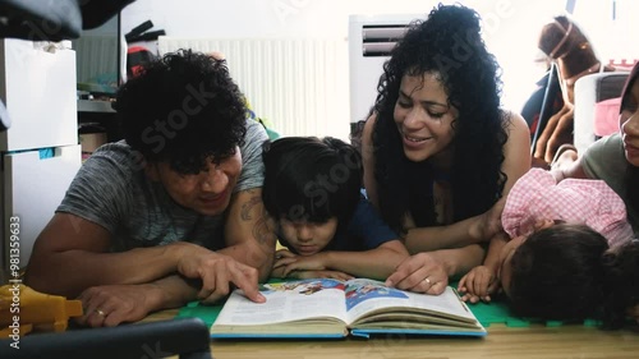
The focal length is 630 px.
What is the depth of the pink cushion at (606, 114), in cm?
195.7
